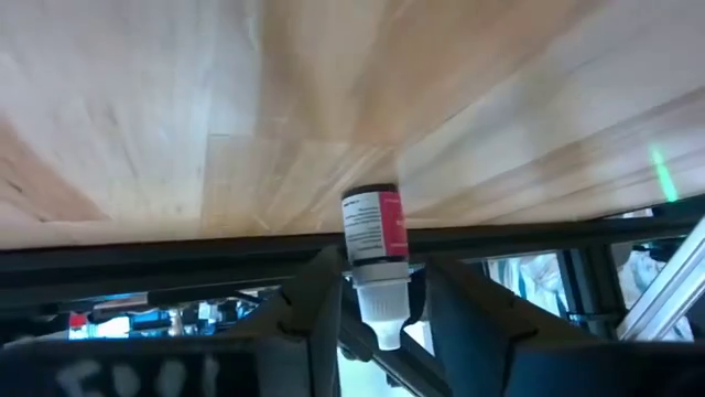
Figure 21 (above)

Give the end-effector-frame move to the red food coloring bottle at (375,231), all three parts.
left by 4 millimetres / up by 11 millimetres / forward by 0 millimetres
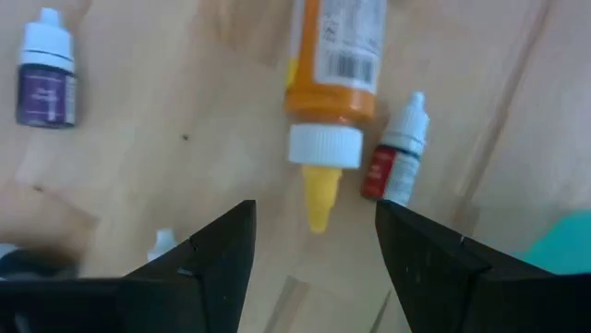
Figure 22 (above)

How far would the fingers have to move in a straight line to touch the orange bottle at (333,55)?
57 millimetres
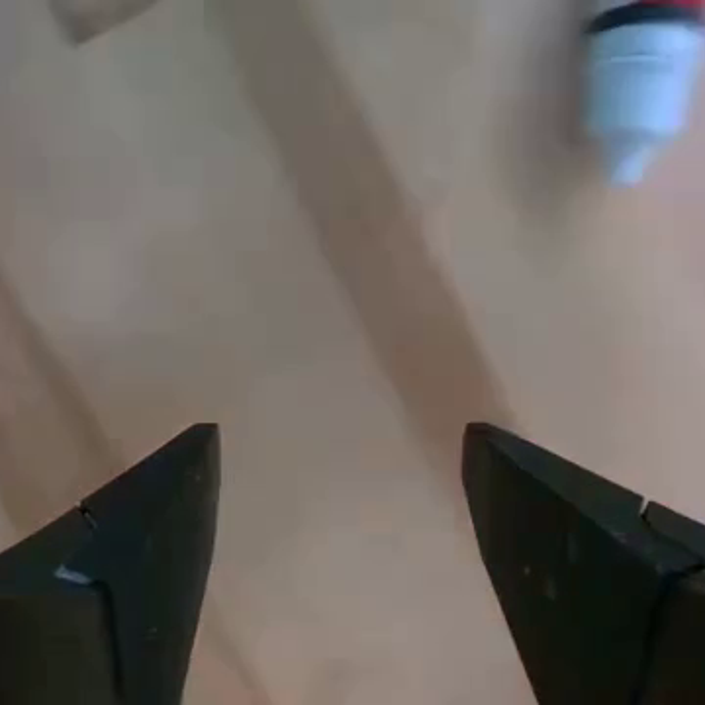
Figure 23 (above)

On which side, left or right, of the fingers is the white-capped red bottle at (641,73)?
right
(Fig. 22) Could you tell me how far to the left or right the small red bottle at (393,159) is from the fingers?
right by 29 millimetres
